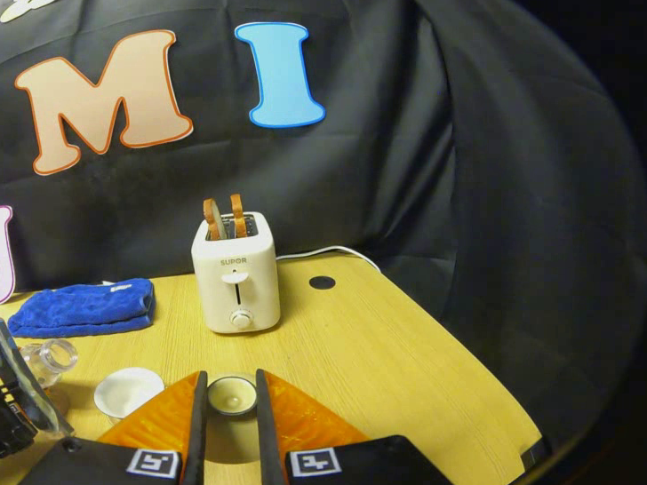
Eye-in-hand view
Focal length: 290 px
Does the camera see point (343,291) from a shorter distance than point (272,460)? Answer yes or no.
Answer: No.
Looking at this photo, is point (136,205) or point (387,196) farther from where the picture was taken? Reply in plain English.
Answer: Point (387,196), it's more distant.
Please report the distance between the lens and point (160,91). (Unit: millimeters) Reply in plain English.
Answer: Depth: 453 mm.
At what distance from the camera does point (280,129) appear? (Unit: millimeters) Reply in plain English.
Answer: Somewhere near 577 mm.
